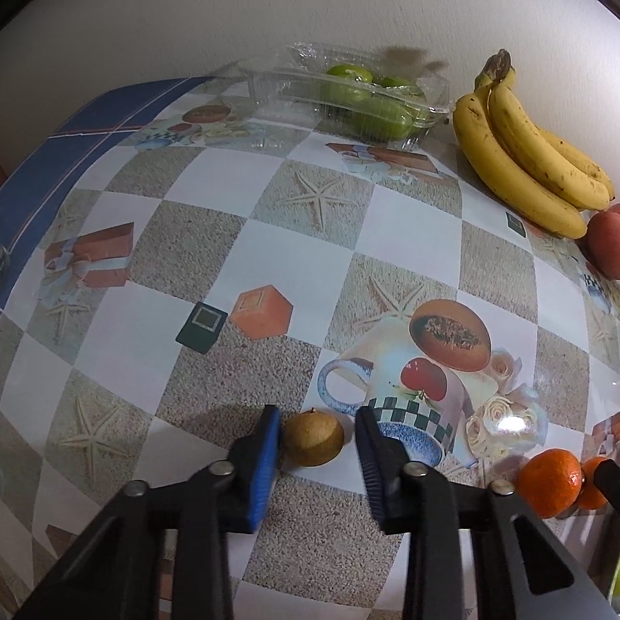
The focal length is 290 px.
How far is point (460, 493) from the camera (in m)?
0.07
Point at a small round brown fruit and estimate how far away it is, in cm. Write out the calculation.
Pixel: (313, 439)
Opposite edges: (282, 437), (345, 437)
Apparent span = 345 − 282 = 63 px
True span ≈ 2.5 cm
Distance = focal length × true span / apparent span = 290 × 2.5 / 63 = 11.5 cm
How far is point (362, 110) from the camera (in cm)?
18.9
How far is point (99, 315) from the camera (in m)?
0.14
